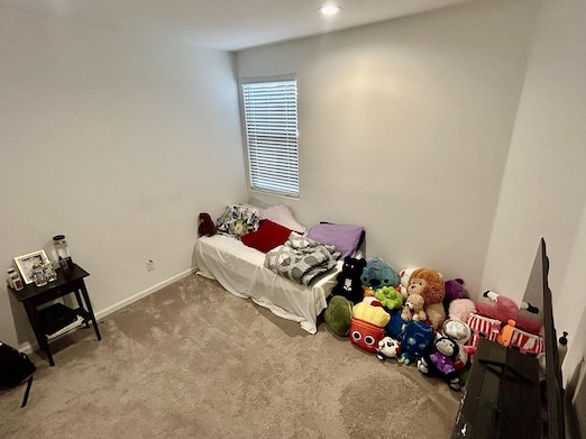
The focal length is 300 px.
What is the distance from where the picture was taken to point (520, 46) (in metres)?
1.78

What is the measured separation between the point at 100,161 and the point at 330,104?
6.81 feet

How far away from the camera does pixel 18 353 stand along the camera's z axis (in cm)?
216

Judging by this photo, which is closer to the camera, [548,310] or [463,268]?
[548,310]

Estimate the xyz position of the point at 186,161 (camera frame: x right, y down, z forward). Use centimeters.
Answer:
(-111, -62, 319)

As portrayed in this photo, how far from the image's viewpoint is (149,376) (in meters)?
2.18

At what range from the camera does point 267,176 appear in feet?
12.1

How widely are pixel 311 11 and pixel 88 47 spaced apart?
1729mm

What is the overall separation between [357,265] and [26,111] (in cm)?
273

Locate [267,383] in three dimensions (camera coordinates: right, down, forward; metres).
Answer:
(-0.17, 1.12, 2.07)

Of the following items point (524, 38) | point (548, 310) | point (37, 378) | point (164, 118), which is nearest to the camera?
point (548, 310)

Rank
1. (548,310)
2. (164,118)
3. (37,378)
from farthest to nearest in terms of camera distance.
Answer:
1. (164,118)
2. (37,378)
3. (548,310)

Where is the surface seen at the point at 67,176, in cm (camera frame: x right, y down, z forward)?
(-176, -34, 241)

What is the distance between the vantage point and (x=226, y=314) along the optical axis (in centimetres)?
279

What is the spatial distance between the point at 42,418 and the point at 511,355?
2.77 m

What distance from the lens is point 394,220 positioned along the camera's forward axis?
2683 mm

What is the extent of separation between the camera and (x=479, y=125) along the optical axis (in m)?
2.04

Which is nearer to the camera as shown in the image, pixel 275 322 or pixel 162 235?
pixel 275 322

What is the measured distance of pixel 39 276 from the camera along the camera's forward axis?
223 cm

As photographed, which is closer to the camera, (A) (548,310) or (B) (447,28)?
(A) (548,310)

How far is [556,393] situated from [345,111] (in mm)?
2433

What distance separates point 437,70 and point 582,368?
1995 millimetres

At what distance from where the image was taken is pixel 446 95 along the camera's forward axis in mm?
2144
